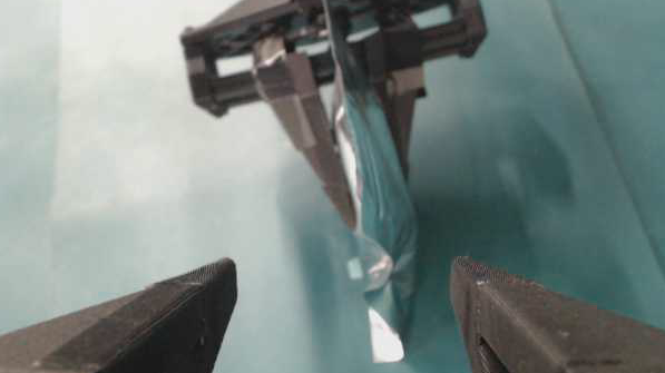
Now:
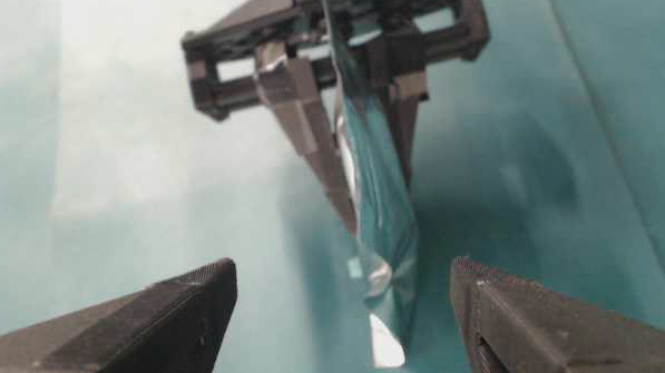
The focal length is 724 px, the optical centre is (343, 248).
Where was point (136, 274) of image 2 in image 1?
[136, 274]
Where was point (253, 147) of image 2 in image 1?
[252, 147]
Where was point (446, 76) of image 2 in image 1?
[443, 73]
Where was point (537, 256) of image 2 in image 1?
[536, 255]
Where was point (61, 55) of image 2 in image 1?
[61, 55]
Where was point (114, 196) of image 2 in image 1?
[114, 196]
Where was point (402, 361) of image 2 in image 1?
[401, 355]
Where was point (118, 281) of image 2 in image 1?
[118, 281]
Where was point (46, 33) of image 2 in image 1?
[45, 34]
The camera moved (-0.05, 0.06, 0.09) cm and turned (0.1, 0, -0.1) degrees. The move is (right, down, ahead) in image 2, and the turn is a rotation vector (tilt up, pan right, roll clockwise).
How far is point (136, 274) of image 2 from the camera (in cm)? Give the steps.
Same point in image 1: (136, 274)
Lens distortion: small
With the camera's turn undone = (136, 274) rotated by (-0.1, 0, 0.1) degrees = (136, 275)
Parallax in y = 275 - 274 = 1 px, too small to triangulate
Depth by eye: about 43.5 cm
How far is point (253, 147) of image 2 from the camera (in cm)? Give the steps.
Same point in image 1: (252, 147)
Lens distortion: small
With the camera's turn undone = (252, 147) rotated by (-0.1, 0, 0.1) degrees = (252, 148)
Parallax in x = 252 - 253 = -1 px, too small to triangulate
Depth by eye: about 45.8 cm
